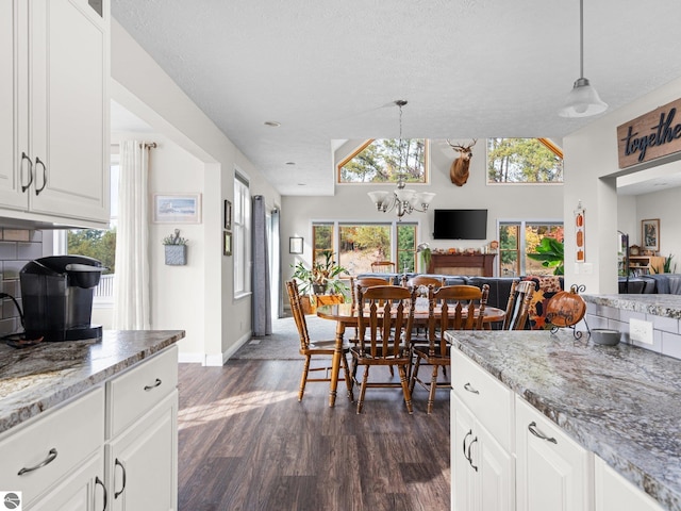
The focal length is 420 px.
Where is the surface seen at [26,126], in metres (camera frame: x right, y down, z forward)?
(-0.97, -0.40, 1.30)

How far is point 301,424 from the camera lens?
9.63 ft

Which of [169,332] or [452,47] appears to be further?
[452,47]

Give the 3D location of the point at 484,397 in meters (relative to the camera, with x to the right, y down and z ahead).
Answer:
(0.47, 0.46, 1.38)

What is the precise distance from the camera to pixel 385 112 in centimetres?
383

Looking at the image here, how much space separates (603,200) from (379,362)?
2.83 m

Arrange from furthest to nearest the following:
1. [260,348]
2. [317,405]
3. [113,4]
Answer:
1. [260,348]
2. [317,405]
3. [113,4]

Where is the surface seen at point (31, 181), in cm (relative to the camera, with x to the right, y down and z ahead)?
(-96, -23, 132)

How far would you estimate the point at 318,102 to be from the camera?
11.8 feet

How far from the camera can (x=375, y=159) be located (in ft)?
32.6

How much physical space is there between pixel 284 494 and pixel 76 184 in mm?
1680

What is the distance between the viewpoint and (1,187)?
3.95 feet

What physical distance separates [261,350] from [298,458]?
9.54 feet

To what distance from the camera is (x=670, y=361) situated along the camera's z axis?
1312 millimetres

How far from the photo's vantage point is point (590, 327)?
180 cm

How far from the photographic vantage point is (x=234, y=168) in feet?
16.7

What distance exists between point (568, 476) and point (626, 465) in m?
0.22

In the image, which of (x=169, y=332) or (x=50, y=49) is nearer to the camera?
(x=50, y=49)

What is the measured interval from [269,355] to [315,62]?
11.1 feet

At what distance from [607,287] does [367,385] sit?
8.72 ft

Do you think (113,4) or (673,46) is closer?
(113,4)

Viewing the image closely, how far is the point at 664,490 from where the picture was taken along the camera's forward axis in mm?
614

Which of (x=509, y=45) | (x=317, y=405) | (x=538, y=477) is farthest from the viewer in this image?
(x=317, y=405)
